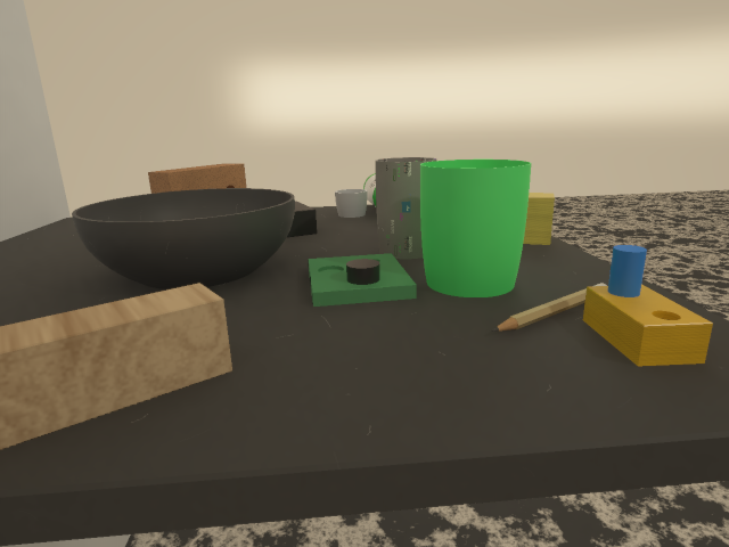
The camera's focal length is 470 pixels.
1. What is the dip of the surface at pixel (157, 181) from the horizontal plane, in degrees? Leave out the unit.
90
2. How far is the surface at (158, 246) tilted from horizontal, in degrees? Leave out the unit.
75
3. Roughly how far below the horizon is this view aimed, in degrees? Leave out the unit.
17
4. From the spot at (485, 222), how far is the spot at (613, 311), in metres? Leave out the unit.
0.117
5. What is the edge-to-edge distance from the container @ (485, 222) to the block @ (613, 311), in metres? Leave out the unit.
0.070
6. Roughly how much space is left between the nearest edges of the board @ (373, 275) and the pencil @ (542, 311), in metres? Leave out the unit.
0.089
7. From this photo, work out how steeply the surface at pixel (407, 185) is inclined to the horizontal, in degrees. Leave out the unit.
90
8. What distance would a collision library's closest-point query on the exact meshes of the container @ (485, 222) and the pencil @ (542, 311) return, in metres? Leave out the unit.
0.047
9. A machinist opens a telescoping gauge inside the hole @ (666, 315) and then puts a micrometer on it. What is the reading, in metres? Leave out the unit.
0.016
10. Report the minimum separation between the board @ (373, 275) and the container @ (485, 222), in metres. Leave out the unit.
0.017
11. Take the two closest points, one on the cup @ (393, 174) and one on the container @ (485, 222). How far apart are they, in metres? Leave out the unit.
0.048
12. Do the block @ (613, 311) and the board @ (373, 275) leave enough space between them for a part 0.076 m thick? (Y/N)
Y
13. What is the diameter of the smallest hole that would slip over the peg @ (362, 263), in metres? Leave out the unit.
0.030
